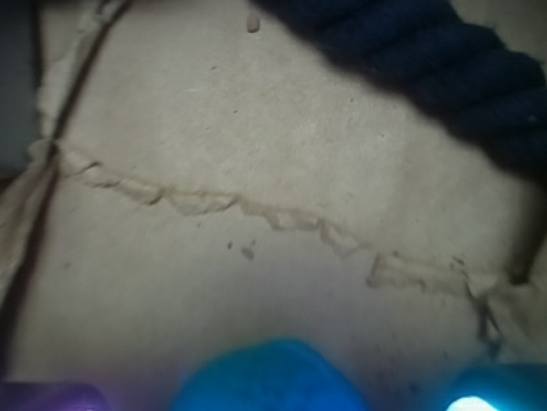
| distance from camera to the spot at column 149, row 106 (mm) | 99 |
| distance from camera to the spot at column 454, row 315 (mm) | 93 |
| distance from camera to the spot at column 358, row 38 (mm) | 88 |
| distance from camera to the spot at column 0, row 282 (mm) | 88 |
| distance from camera to the spot at column 246, row 341 (mm) | 93 |
| distance from camera to the spot at column 463, row 189 (mm) | 96 |
| camera-to-spot at column 170, row 77 distance (mm) | 99 |
